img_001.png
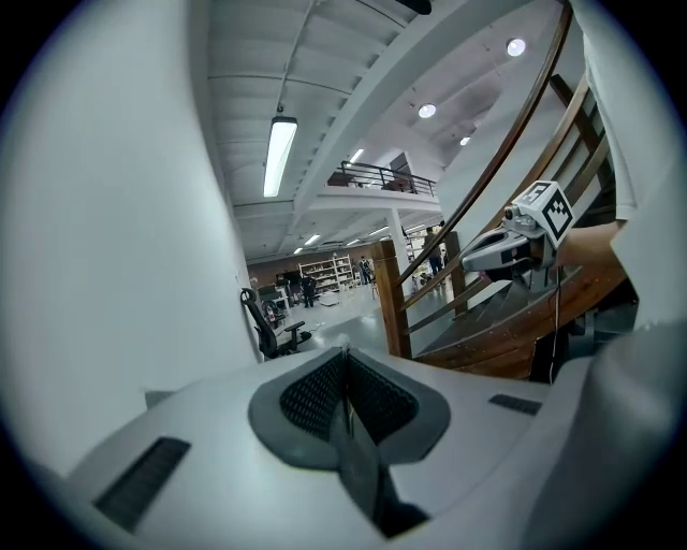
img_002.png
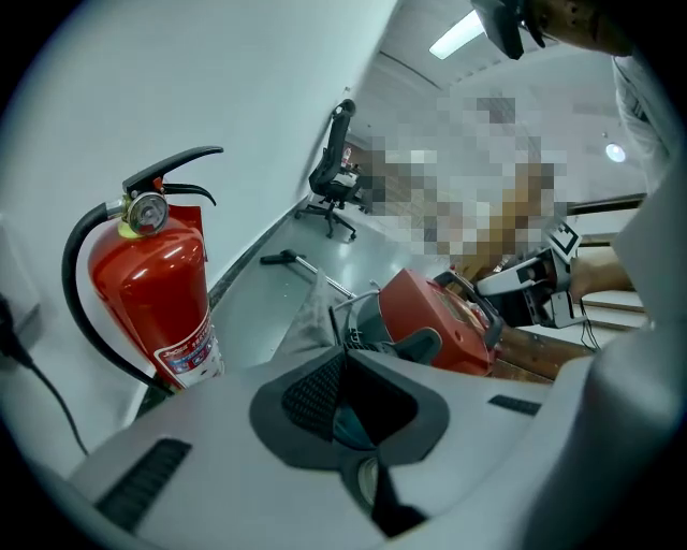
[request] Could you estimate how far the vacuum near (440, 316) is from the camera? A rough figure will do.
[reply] 16 centimeters
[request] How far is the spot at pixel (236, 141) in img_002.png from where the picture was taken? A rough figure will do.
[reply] 27 centimeters
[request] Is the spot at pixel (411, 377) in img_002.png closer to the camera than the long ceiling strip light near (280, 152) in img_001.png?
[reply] yep
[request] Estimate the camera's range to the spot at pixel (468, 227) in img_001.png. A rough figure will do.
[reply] 181 centimeters
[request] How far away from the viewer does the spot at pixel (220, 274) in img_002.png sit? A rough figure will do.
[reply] 46 centimeters
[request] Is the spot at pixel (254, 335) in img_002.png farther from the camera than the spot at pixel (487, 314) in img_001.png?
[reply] nope
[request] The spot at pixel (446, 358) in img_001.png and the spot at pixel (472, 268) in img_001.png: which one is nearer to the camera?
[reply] the spot at pixel (472, 268) in img_001.png
